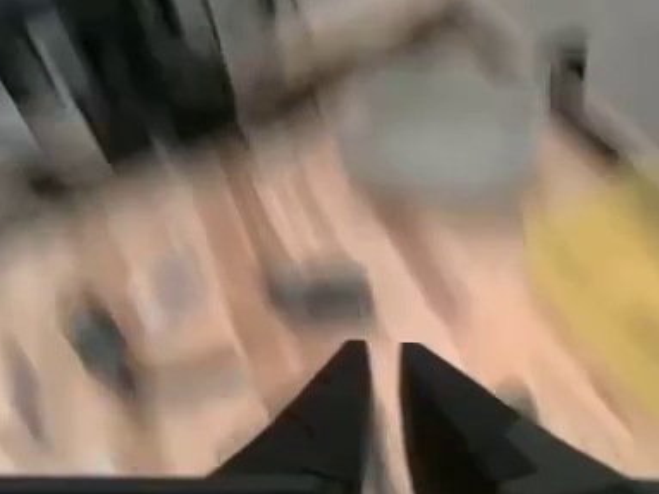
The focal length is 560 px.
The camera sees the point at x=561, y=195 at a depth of 55.0 centimetres.
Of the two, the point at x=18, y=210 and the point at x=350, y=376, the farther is the point at x=18, y=210.
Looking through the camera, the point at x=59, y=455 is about 48.9 centimetres away.
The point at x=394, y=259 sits 54.5 centimetres from the camera.
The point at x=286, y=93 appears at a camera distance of 73.1 centimetres.
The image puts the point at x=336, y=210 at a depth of 59.9 centimetres.
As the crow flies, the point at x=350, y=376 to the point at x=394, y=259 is 46.2 centimetres.
